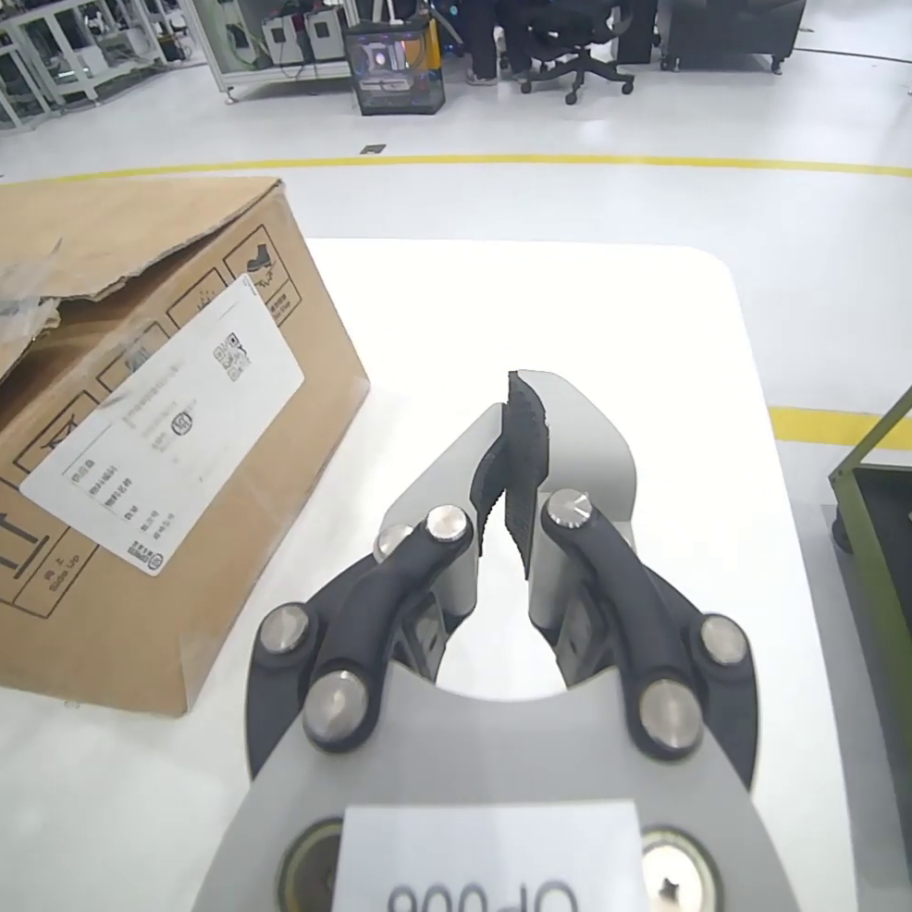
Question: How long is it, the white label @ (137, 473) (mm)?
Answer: 123

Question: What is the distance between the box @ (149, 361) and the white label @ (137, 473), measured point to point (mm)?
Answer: 46

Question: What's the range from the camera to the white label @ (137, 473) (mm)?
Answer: 177

